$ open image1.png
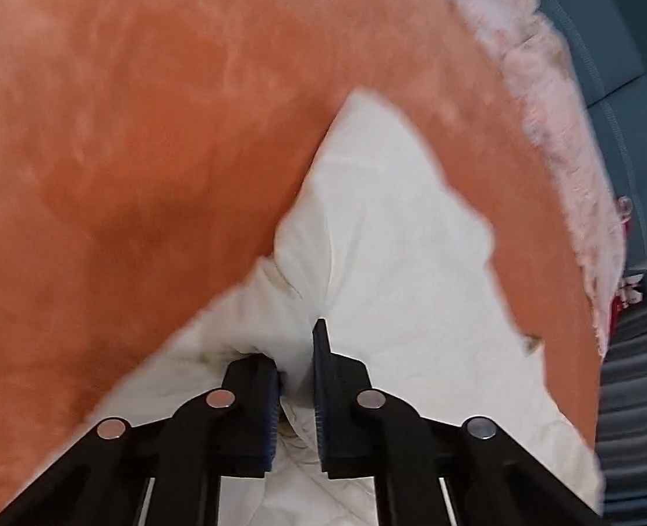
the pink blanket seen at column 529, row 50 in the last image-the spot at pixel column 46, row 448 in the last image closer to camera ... the spot at pixel column 46, row 448 in the last image
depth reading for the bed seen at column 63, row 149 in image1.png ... 12.2 centimetres
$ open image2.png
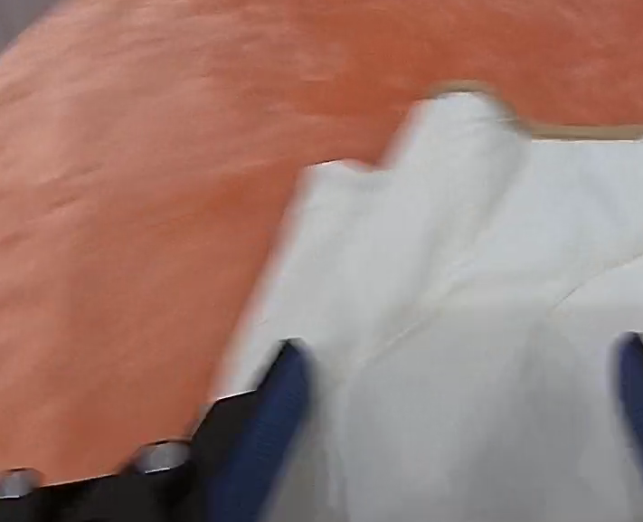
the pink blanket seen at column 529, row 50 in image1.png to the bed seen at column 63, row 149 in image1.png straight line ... 117.1 centimetres
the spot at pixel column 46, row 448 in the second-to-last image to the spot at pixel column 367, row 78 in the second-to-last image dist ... 36.1 centimetres
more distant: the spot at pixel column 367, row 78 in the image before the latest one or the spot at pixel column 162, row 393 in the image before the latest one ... the spot at pixel column 367, row 78 in the image before the latest one
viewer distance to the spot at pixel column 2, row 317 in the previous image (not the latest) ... 9.5 centimetres
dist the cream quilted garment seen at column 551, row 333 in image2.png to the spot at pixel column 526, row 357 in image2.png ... 1.1 centimetres
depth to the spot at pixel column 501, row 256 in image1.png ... 43.5 centimetres
